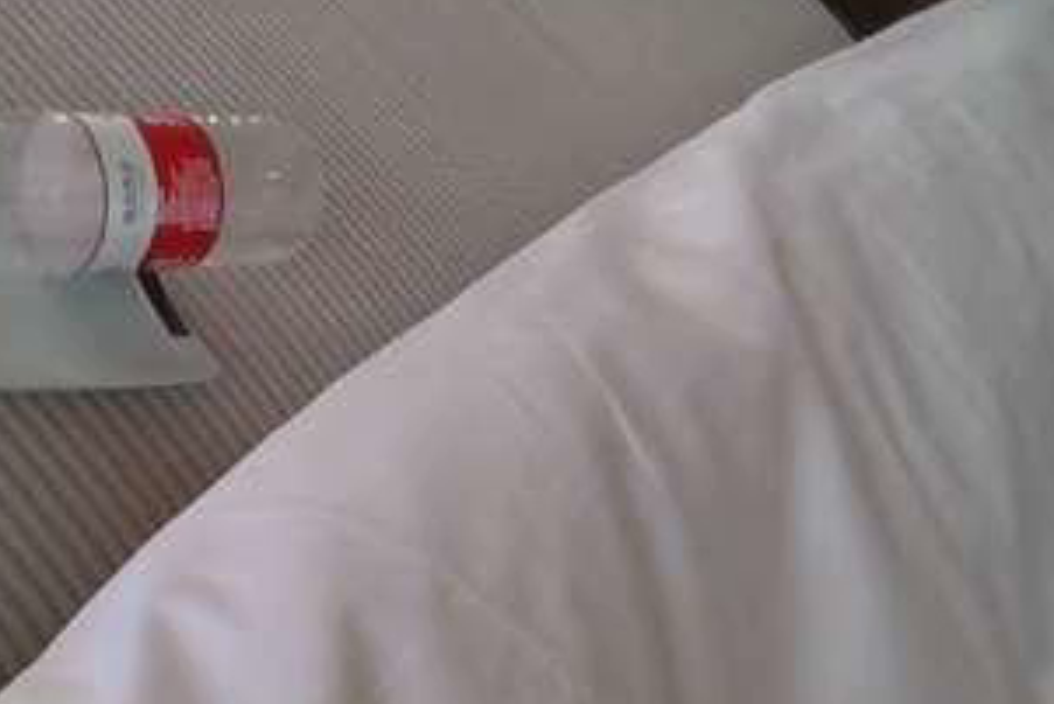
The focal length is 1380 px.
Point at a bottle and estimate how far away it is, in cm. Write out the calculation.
Position in the image: (54, 190)
Endpoints: (70, 113), (70, 274)
Apparent size = 274 - 113 = 161 px
Actual size ≈ 6.2 cm
Distance = focal length · actual size / apparent size = 1380 · 6.2 / 161 = 53.1 cm
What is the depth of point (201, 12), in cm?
76.7
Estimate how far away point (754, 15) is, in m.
1.304
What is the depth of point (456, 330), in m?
0.427
